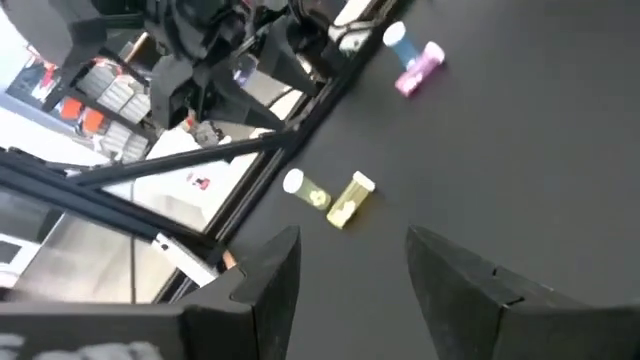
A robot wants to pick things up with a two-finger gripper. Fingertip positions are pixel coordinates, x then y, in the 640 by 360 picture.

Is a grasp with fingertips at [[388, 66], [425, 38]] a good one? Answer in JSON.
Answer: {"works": true}

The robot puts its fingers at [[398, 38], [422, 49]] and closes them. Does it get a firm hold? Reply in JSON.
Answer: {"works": true}

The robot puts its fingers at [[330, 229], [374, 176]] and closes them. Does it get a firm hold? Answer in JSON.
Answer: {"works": true}

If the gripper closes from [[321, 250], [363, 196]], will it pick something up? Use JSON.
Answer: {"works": false, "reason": "finger_hits_object"}

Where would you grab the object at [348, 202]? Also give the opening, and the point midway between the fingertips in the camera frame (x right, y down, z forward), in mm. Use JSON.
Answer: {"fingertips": [[332, 232], [372, 173]], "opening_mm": 81, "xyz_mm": [36, 24, 374]}

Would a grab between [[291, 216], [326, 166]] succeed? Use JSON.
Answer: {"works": true}

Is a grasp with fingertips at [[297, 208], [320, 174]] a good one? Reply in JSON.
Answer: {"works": true}

